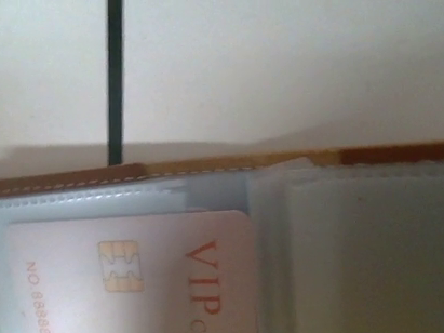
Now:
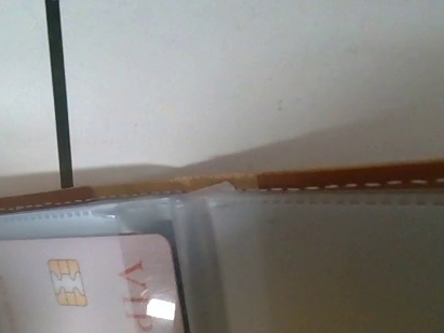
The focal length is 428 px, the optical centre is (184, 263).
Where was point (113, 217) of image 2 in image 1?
[184, 193]
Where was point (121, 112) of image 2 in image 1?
[186, 84]
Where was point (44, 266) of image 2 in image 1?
[96, 248]
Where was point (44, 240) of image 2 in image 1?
[98, 219]
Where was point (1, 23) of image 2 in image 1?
out of view
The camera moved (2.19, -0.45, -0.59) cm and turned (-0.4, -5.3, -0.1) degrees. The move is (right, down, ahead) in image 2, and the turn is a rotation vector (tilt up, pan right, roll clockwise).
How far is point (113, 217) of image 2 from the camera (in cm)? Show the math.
Same point in image 1: (184, 193)
Lens distortion: small
With the camera's turn undone = (184, 193) rotated by (0.4, 5.3, 0.1) degrees = (224, 190)
Parallax in x = 224 − 113 = 111 px
Pixels from centre = 224 − 184 = 40 px
Depth = (focal length × move right − pixels from centre × move ahead) / parallax = (428 × 2.19 − 40 × (-0.59)) / 111 = (937.32 − (-23.6)) / 111 = 960.92 / 111 = 8.7 cm
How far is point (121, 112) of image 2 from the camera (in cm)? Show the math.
Same point in image 1: (186, 84)
Lens distortion: small
With the camera's turn undone = (186, 84) rotated by (0.4, 5.3, 0.1) degrees = (226, 80)
Parallax in x = 226 − 121 = 105 px
Pixels from centre = 226 − 184 = 42 px
Depth = (focal length × move right − pixels from centre × move ahead) / parallax = (428 × 2.19 − 42 × (-0.59)) / 105 = (937.32 − (-24.78)) / 105 = 962.1 / 105 = 9.2 cm
